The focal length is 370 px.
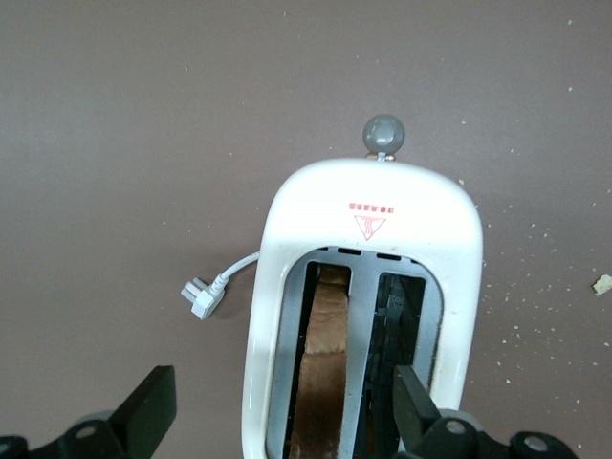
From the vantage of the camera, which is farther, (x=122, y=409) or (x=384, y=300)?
(x=384, y=300)

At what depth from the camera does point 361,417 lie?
22.4 centimetres

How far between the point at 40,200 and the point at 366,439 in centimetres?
41.3

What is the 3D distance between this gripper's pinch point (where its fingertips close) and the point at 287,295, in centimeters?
5.6

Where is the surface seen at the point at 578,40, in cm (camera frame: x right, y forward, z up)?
(23.4, 32.0, 16.8)

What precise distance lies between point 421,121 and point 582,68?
0.14 meters

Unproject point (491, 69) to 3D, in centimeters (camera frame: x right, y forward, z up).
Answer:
(16.4, 33.2, 14.9)

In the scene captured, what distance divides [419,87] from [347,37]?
0.270 ft

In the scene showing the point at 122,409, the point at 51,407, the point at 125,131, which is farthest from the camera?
the point at 51,407

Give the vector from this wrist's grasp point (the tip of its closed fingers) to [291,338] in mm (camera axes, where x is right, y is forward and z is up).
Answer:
(0, 50, 2)

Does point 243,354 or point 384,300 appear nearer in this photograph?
point 384,300

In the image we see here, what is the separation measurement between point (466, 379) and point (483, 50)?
0.31 metres

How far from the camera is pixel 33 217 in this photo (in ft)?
1.34

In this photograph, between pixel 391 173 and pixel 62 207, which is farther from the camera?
pixel 62 207

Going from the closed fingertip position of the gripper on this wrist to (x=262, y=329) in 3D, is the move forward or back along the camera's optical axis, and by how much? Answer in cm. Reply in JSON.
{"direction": "forward", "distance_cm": 5.0}

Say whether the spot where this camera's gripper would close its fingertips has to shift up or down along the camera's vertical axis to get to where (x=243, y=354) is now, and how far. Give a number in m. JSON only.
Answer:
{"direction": "down", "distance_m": 0.065}

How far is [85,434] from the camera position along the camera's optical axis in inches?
4.00

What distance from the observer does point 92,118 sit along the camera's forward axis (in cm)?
39.0

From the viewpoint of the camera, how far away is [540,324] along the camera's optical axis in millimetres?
346

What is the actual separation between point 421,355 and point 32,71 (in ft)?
1.55

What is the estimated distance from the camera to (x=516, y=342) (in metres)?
0.35

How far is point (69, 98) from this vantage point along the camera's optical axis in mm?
391

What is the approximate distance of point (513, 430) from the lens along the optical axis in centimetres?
35.8

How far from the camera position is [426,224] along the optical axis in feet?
0.65

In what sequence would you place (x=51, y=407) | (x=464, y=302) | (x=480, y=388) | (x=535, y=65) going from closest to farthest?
(x=464, y=302) < (x=535, y=65) < (x=480, y=388) < (x=51, y=407)

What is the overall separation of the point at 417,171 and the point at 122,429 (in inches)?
6.98

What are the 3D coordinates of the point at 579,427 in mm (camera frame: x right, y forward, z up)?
(256, 349, -184)
